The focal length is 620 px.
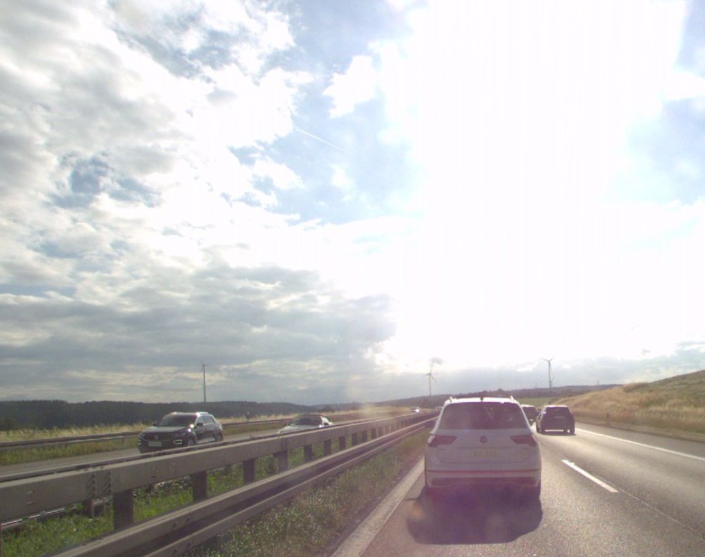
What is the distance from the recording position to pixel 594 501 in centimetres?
852

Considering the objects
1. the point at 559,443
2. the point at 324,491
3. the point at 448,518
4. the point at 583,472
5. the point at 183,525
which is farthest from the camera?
the point at 559,443

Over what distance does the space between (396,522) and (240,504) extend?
237 cm

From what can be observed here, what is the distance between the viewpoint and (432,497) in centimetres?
893

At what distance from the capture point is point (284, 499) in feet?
23.4

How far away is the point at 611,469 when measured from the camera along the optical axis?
42.2 feet

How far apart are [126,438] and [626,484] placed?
25.5 meters

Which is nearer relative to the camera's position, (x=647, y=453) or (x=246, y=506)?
(x=246, y=506)

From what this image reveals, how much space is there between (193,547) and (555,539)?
12.6 feet

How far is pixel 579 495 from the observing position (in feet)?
30.3

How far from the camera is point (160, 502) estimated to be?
307 inches

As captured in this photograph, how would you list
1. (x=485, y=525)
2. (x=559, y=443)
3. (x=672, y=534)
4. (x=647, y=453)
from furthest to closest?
(x=559, y=443)
(x=647, y=453)
(x=485, y=525)
(x=672, y=534)

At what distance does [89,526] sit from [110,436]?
82.8 feet

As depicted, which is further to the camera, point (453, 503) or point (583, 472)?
point (583, 472)

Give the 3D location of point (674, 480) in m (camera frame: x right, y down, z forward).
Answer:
(6.09, 3.69, 10.47)

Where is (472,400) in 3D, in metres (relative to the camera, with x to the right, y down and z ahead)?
(1.84, 1.79, 9.15)

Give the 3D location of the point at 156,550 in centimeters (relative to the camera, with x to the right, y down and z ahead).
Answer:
(-136, 189, 443)

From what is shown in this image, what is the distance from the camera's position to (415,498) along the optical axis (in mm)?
9674

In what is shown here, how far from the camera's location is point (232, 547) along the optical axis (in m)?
5.41

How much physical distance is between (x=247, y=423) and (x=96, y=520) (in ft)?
133

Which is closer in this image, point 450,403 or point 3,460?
point 450,403

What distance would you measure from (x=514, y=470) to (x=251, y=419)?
1671 inches

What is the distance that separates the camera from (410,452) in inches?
673
